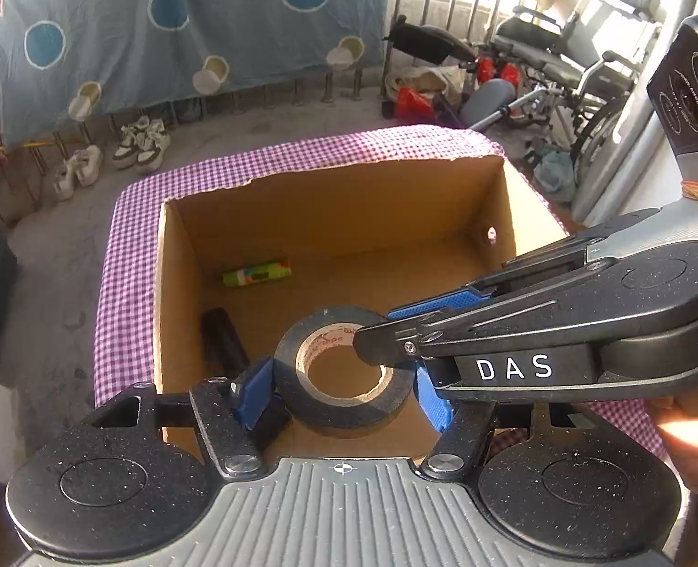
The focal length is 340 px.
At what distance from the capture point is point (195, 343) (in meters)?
0.23

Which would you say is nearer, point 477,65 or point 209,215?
point 209,215

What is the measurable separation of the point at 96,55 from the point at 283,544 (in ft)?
4.81

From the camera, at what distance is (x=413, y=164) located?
0.858 ft

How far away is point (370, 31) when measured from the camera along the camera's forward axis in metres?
1.13

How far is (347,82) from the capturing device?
53.87 inches

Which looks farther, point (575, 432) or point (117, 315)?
point (117, 315)

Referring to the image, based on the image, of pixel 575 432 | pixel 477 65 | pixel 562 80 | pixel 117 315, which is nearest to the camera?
pixel 575 432

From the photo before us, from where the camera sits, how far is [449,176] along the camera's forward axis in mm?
280

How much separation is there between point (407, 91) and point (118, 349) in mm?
1238

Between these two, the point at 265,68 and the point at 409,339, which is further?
the point at 265,68

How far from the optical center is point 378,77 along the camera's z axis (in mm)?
1399

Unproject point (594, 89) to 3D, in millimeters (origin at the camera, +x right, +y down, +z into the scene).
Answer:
(824, -649, 790)

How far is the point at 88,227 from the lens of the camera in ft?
2.93

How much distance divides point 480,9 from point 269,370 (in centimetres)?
181.8

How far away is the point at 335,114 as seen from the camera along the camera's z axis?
1332 millimetres

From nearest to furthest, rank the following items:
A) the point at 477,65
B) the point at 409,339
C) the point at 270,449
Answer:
the point at 409,339 → the point at 270,449 → the point at 477,65

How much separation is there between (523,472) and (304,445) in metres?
0.21

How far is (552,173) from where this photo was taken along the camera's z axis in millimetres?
1041

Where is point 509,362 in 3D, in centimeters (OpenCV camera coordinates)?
(3.9, 1.9, 7.6)

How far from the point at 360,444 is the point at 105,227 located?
107.4 centimetres

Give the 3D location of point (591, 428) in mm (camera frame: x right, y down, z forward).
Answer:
(57, 34, 61)

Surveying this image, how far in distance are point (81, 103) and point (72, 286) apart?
766 mm
